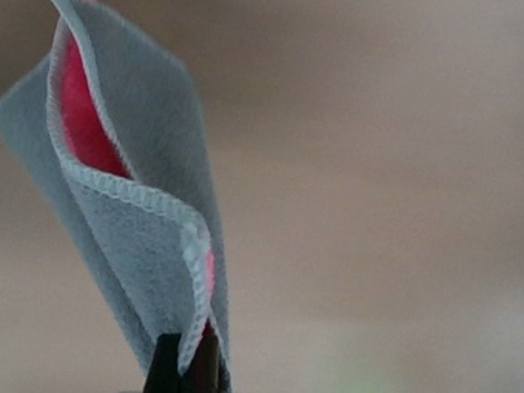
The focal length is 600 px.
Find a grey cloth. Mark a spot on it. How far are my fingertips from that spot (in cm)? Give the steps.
Where the fingertips would meet: pixel (186, 369), depth ≈ 16.4 cm
Grey cloth: pixel (145, 230), depth ≈ 16.3 cm
Ahead = object depth − fingertip depth = 16.3 − 16.4 = -0.1 cm
Right of the fingertips ≈ -1.1 cm
Down from the fingertips ≈ -3.9 cm
Straight-line distance = √(ahead² + right² + down²) = √((-0.1)² + (-1.1)² + (-3.9)²) = 4.1 cm
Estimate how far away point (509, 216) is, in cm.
62.4
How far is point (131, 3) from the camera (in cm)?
38.9
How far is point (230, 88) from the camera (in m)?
0.439
